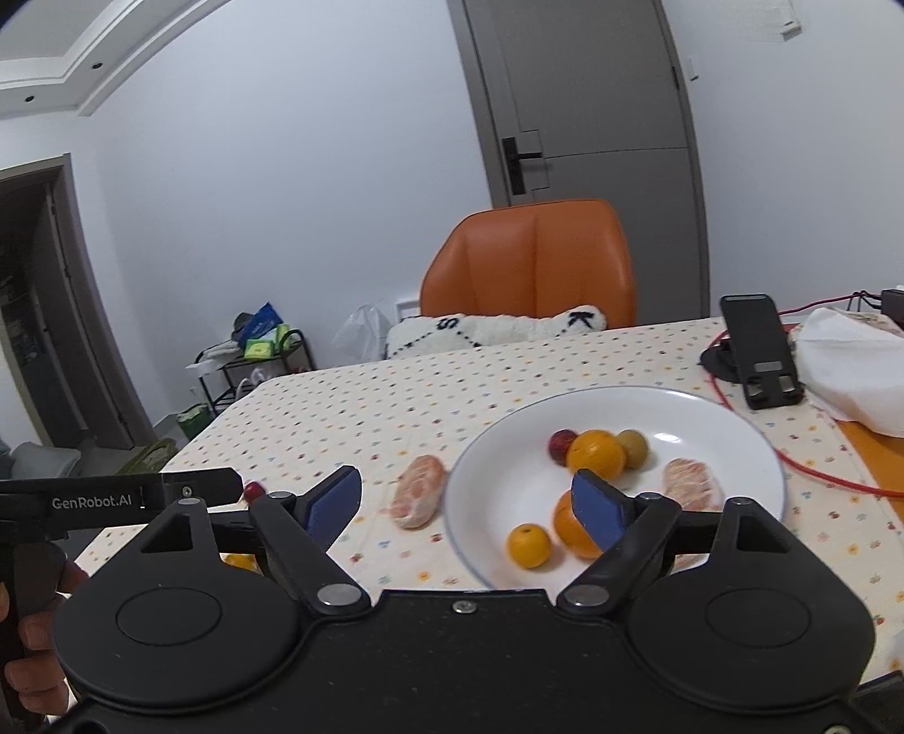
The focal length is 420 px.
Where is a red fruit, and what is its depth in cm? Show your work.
Pixel: (560, 444)
Edge pixels: (554, 461), (567, 429)
Size in pixels = √((567 − 554)² + (461 − 429)²) = 35 px
Actual size ≈ 2.4 cm
Depth = focal length × actual size / size in pixels = 420 × 2.4 / 35 = 28.8 cm
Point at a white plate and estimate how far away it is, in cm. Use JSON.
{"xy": [734, 418], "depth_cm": 24.0}
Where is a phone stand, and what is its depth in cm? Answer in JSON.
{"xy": [759, 350], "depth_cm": 31.6}
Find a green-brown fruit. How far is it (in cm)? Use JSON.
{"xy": [634, 445], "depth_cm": 26.1}
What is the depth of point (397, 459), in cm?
35.5
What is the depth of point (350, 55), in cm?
136.2
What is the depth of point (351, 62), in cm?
137.8
